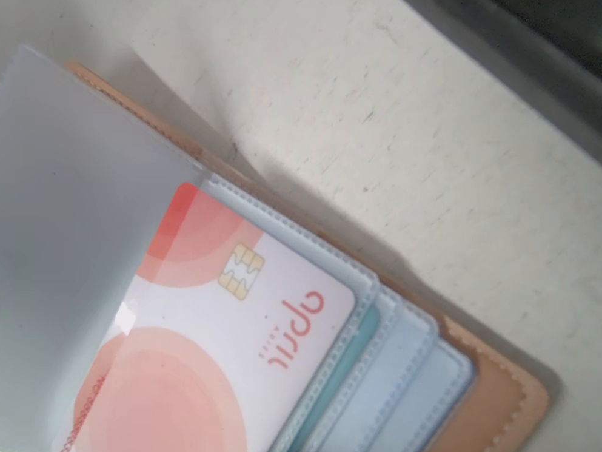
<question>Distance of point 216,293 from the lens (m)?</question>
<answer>It's about 0.098 metres away.</answer>
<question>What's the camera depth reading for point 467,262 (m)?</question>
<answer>Approximately 0.096 metres.</answer>
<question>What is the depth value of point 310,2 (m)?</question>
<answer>About 0.124 metres from the camera.</answer>
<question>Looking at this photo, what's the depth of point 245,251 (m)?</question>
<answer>It's roughly 0.097 metres from the lens.</answer>
